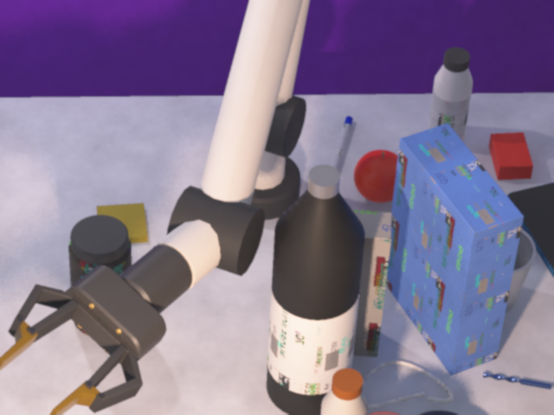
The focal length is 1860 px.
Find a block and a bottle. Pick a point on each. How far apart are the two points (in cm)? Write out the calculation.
Block: at (511, 156), depth ≈ 219.5 cm
Bottle: at (313, 294), depth ≈ 180.0 cm
Offset in the image plane ≈ 28.0 cm
Depth offset = 219.5 − 180.0 = 39.5 cm
Straight-line distance = √(offset in the image plane² + depth offset²) = √(28.0² + 39.5²) = 48.4 cm
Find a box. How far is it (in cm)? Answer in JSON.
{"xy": [451, 247], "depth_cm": 188.6}
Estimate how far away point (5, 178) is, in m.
2.169
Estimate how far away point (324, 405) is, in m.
1.827
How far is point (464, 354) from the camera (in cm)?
196.7
